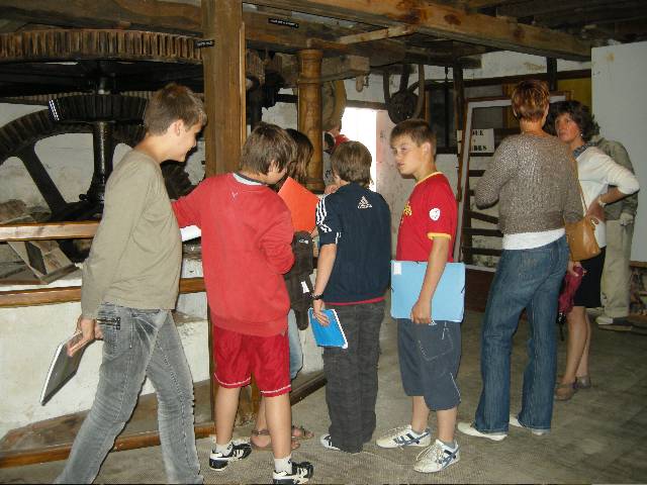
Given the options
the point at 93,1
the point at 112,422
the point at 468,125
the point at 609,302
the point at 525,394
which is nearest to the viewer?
the point at 112,422

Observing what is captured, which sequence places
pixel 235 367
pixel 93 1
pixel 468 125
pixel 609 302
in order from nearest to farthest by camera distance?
1. pixel 235 367
2. pixel 93 1
3. pixel 609 302
4. pixel 468 125

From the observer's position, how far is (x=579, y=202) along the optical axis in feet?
10.4

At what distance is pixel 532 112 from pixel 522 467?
166cm

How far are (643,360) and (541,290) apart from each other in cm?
209

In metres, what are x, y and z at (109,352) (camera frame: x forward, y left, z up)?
(2.26, 0.74, -0.38)

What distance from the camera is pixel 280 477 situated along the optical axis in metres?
2.73

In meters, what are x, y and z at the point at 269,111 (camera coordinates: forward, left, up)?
(7.52, 0.63, 1.52)

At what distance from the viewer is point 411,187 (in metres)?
9.01

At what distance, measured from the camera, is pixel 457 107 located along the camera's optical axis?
7699 mm

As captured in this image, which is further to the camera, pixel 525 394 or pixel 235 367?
pixel 525 394

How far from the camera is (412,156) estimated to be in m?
2.90

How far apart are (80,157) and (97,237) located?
4.37m

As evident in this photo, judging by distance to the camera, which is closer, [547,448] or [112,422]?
[112,422]

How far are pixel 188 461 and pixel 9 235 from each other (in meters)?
1.38

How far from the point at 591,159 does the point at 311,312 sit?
6.12ft

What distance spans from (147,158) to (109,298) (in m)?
0.51

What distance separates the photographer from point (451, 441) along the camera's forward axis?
3.01 meters

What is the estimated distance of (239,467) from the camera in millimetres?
3008

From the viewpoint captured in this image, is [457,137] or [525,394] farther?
[457,137]

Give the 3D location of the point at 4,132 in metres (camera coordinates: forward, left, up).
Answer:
(5.50, 2.70, 0.93)

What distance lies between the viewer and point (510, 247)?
10.2 feet

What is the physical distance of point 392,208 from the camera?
8977 mm
